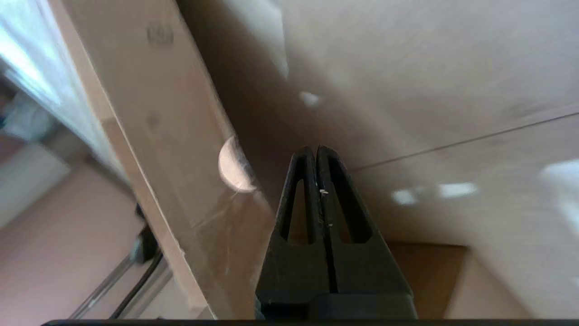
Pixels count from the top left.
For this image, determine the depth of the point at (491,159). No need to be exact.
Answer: Approximately 13 cm.
